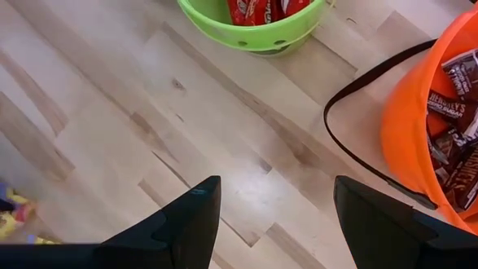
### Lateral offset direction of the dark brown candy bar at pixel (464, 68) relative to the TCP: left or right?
right

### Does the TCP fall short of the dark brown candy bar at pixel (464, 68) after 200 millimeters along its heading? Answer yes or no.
No.

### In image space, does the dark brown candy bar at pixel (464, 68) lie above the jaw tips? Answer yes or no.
Yes.

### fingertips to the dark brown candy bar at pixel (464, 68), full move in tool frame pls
188 millimeters to the right, 36 millimeters up and 169 millimeters forward.

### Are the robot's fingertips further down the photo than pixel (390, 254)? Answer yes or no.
No.

